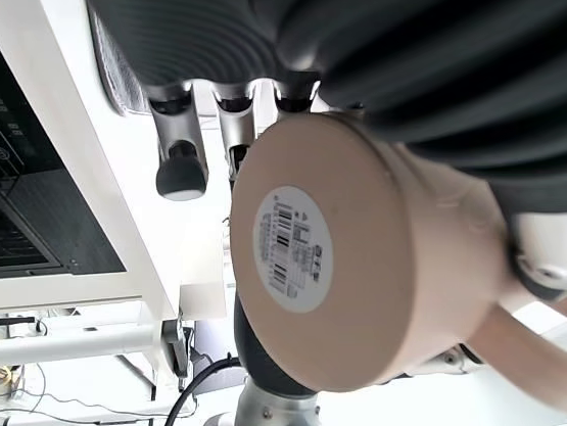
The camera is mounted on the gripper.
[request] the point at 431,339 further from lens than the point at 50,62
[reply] nope
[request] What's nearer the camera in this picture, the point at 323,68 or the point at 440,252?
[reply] the point at 323,68
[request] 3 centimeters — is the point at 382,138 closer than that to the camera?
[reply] nope
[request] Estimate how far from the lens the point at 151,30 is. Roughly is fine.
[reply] ~7 centimeters
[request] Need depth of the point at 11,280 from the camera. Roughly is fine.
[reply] ~48 centimeters
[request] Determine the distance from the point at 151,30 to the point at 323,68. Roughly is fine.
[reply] ~4 centimeters
